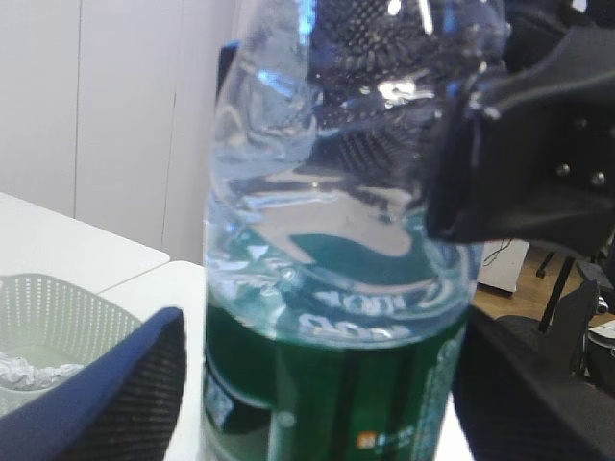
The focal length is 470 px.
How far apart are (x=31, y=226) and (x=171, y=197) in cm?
80.6

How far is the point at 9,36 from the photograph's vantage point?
39.16 inches

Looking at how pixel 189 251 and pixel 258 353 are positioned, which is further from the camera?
pixel 189 251

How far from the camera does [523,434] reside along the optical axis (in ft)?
0.270

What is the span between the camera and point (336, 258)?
89 mm

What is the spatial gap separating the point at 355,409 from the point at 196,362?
55.9 cm

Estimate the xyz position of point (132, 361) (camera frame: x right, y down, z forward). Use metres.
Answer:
(-0.033, 0.028, 0.090)

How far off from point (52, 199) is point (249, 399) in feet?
4.387

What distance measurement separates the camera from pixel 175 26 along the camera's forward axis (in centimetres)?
140.2

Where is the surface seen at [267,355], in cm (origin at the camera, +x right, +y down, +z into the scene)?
(-0.7, 2.6, 8.6)

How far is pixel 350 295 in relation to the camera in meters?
0.088

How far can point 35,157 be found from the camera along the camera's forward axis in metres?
1.164

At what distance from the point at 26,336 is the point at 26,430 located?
1.949ft

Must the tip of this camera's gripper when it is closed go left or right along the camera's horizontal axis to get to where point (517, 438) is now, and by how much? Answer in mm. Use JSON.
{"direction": "right", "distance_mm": 35}

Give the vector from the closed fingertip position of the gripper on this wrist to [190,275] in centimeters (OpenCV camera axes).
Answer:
(-20.6, 7.4, 70.3)

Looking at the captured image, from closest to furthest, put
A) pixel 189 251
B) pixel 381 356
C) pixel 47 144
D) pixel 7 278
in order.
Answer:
pixel 381 356, pixel 7 278, pixel 47 144, pixel 189 251

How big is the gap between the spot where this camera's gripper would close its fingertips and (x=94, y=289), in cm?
69.4

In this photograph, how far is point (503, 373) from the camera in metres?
0.090

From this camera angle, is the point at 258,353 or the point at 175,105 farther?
the point at 175,105

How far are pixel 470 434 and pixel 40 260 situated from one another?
82.3 cm

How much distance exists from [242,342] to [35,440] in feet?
0.115

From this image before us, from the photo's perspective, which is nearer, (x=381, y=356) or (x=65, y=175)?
(x=381, y=356)

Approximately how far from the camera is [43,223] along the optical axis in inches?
36.26

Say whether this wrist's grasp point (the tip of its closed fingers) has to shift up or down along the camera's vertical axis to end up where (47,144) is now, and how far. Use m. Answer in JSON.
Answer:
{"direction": "up", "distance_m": 0.205}

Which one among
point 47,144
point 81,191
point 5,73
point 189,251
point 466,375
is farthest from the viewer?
point 189,251

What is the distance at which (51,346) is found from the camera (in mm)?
571

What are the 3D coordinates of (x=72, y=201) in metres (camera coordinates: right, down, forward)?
(-0.648, -0.037, 1.311)
